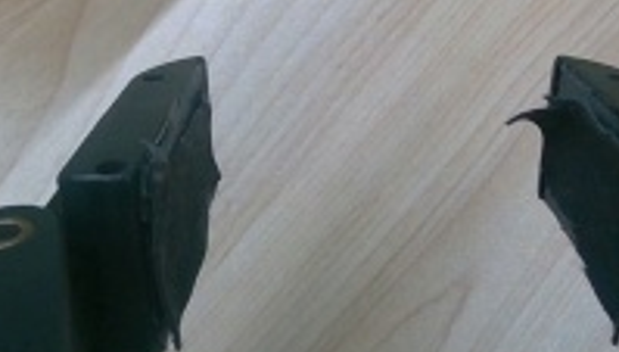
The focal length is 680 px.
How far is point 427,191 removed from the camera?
0.559ft

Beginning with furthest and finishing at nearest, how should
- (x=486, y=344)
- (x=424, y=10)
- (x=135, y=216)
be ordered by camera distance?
(x=424, y=10)
(x=486, y=344)
(x=135, y=216)

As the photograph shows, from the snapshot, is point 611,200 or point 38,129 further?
point 38,129

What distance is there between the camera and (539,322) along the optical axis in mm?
161

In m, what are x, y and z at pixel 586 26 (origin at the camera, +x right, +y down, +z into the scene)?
(0.076, -0.041, 0.180)

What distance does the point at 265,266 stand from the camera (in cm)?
16.7

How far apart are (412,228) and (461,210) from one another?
0.01 metres

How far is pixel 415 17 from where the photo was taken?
0.599 feet

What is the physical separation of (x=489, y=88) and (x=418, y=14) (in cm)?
2.9

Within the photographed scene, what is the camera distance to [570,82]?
97 millimetres

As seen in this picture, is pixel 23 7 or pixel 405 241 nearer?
pixel 405 241

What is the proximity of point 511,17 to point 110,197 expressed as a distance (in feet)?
0.46

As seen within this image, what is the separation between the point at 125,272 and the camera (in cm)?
7.5

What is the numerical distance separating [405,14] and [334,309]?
0.08m

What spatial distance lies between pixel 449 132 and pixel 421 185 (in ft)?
0.05

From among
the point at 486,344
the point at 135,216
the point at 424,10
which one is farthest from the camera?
the point at 424,10

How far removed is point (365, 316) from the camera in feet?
0.54

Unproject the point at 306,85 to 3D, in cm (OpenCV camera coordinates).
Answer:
(-0.1, -2.4, 17.9)

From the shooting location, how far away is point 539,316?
6.37 inches

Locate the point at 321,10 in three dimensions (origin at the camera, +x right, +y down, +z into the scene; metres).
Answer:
(0.004, -0.046, 0.184)

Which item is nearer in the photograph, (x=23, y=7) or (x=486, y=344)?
(x=486, y=344)

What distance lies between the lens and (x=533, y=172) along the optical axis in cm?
17.1

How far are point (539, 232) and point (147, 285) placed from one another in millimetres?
117
